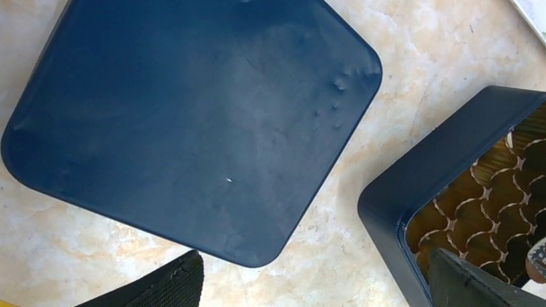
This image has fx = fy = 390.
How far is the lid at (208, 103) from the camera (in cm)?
23.5
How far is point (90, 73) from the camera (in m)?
0.204
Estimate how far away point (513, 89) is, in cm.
33.5
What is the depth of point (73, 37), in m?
0.196
